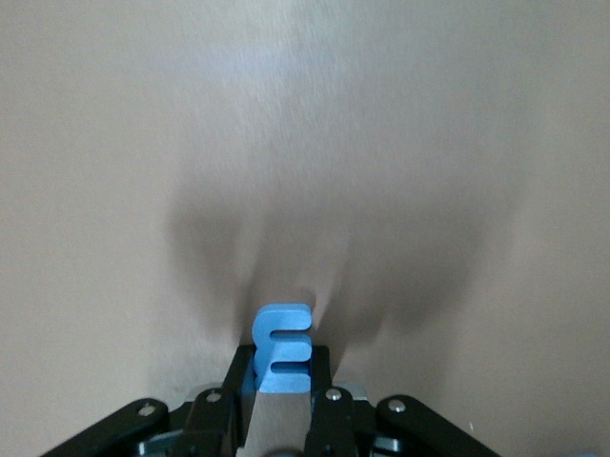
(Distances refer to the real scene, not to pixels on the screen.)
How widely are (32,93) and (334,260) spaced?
0.448ft

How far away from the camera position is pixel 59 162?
148 millimetres

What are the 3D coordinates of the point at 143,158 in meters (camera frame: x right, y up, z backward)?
(-0.065, 0.029, -0.147)

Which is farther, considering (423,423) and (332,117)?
(332,117)

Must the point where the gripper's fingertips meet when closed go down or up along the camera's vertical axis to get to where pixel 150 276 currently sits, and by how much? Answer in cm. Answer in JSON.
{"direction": "up", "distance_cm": 4.0}

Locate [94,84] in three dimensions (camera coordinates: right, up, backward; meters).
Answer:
(-0.083, 0.057, -0.143)

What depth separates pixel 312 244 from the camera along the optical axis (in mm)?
151

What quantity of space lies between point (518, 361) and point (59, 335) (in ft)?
0.651

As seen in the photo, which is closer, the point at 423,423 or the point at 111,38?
the point at 423,423

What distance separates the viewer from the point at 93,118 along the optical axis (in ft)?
0.475

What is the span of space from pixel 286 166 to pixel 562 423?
16.5 centimetres

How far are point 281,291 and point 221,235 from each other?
0.034 metres

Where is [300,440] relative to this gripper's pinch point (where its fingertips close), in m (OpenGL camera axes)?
(0.008, -0.034, 0.000)

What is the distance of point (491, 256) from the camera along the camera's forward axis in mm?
151

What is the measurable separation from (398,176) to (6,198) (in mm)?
160

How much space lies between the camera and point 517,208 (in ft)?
0.485

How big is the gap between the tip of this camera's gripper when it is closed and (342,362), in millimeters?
27

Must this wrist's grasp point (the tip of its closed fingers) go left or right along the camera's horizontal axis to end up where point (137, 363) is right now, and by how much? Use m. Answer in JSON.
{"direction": "left", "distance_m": 0.063}

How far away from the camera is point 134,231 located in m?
0.151

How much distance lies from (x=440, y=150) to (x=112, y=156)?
0.131m

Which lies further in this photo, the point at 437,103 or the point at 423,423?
the point at 437,103

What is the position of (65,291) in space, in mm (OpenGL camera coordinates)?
(-103, -26, -155)

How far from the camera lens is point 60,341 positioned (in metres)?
0.159

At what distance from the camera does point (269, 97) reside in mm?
143

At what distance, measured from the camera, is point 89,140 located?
0.479 feet
